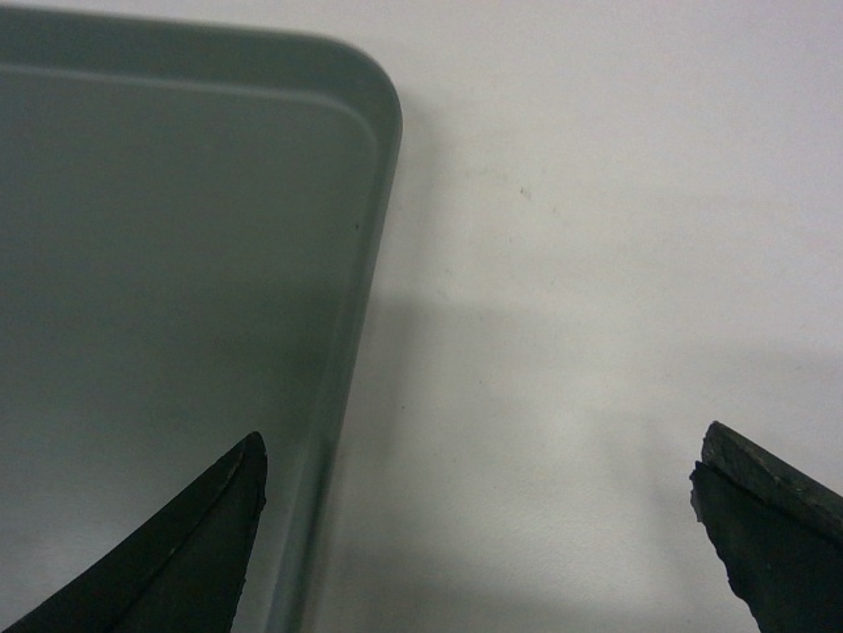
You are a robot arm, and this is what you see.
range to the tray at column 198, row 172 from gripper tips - 0.114 metres
